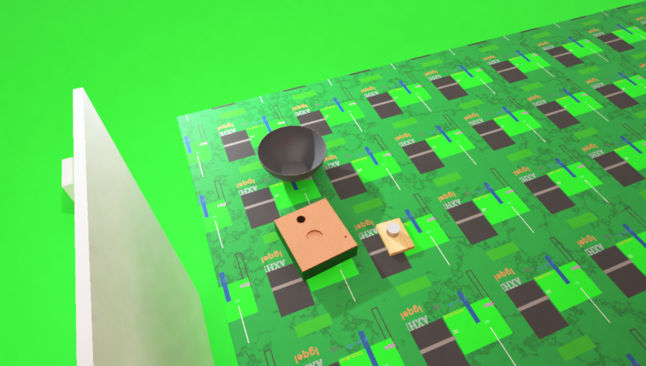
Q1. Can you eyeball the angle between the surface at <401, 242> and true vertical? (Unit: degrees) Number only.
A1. 90

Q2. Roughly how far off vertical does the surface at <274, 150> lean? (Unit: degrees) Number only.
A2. 36

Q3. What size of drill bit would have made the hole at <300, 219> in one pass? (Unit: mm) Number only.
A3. 17

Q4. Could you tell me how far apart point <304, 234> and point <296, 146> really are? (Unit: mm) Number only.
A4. 242

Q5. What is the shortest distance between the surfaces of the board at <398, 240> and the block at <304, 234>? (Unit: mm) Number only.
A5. 60

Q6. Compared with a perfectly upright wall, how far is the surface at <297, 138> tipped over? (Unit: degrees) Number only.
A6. 29

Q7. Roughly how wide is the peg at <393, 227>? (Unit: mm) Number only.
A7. 25

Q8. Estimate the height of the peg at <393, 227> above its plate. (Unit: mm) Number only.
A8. 15

